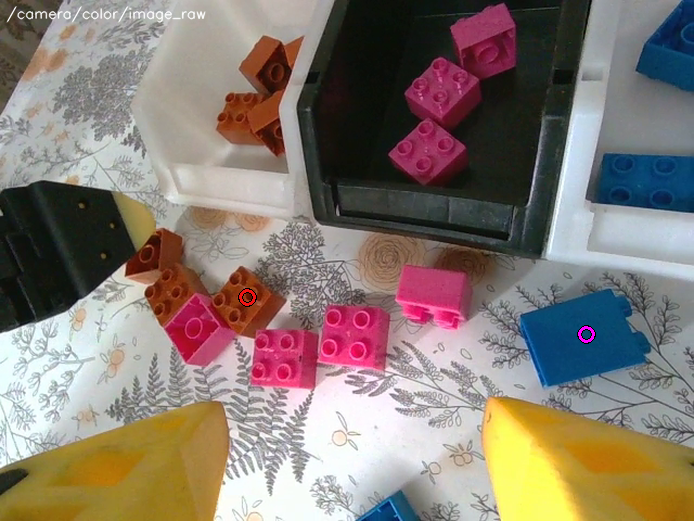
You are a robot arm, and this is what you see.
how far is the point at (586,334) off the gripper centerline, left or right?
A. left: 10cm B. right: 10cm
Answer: B
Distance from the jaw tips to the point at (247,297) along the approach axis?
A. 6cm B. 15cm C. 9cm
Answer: B
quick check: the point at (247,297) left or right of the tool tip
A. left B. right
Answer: A
